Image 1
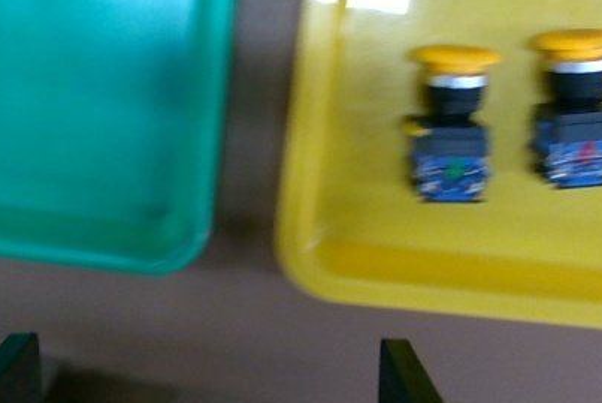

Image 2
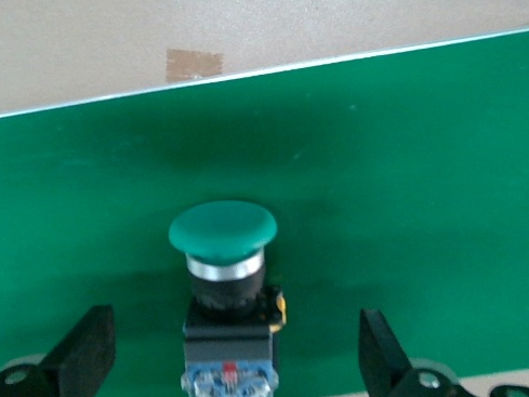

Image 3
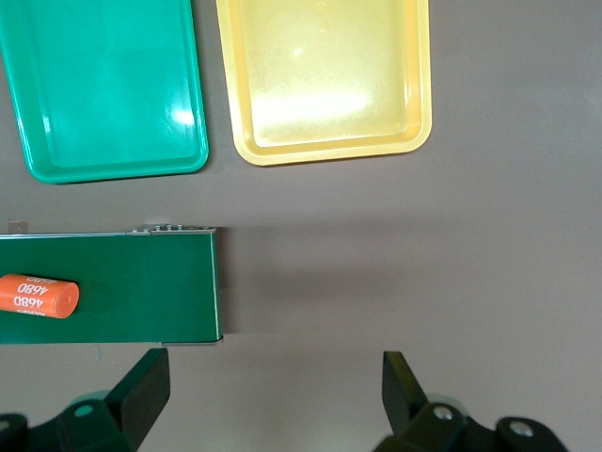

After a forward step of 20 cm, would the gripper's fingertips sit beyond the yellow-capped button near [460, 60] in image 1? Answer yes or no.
yes

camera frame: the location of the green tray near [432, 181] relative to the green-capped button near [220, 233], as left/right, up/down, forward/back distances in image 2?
right 8 cm; up 2 cm; forward 1 cm

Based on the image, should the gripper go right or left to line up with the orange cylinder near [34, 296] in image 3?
left

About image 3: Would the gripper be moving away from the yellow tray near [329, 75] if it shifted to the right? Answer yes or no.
no

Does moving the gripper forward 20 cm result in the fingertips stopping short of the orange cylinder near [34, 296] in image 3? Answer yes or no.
yes

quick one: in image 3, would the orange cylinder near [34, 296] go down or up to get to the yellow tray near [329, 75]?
up

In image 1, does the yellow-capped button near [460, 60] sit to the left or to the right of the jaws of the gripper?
right

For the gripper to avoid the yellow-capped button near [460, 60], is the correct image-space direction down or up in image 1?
down

